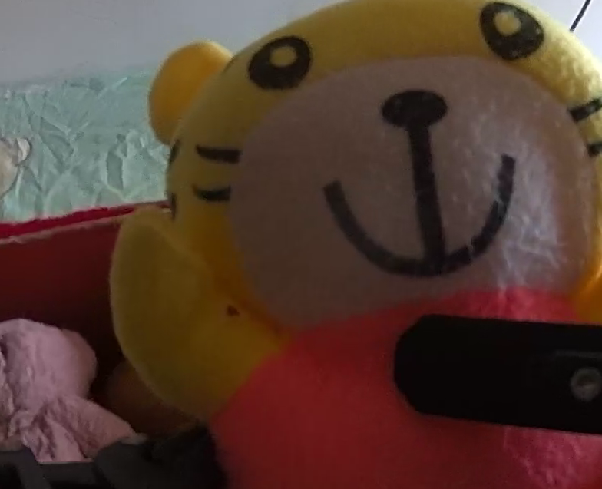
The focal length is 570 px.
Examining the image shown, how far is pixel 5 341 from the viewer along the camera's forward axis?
8.92 inches

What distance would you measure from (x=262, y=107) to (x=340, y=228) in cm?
2.8

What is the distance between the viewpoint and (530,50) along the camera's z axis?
10.8 centimetres

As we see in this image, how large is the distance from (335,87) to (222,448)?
73mm

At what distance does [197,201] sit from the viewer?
109 mm

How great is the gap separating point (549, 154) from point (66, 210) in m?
0.426

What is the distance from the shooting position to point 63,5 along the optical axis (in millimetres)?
561

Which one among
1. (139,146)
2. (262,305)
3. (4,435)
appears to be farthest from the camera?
(139,146)

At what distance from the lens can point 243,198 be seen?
10.8 cm

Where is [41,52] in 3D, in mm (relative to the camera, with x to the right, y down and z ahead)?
(-309, -216, 586)

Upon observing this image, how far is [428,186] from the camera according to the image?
10.8 cm

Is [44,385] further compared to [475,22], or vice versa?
[44,385]

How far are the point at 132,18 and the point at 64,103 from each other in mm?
122

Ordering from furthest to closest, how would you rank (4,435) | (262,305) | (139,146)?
(139,146)
(4,435)
(262,305)

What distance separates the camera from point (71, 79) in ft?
2.018

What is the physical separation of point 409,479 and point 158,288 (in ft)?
0.192

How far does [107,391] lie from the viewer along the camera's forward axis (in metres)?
0.278

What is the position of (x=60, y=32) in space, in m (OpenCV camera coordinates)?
(-0.285, -0.236, 0.580)

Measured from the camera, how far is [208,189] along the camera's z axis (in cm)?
11.0

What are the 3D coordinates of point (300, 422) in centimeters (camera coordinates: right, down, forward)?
(-0.1, 3.3, 10.3)

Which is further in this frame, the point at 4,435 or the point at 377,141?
the point at 4,435

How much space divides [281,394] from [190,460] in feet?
0.071

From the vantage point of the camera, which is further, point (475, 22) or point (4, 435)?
point (4, 435)
